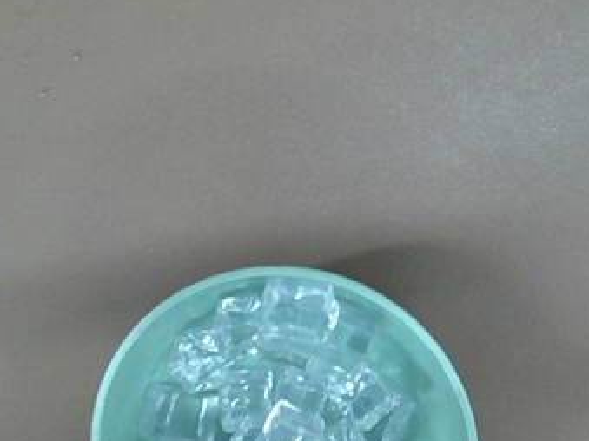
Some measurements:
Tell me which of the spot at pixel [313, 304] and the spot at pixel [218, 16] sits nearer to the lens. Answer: spot at pixel [313, 304]
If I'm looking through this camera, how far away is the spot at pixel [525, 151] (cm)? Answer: 25.9
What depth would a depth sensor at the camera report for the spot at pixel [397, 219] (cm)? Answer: 26.8
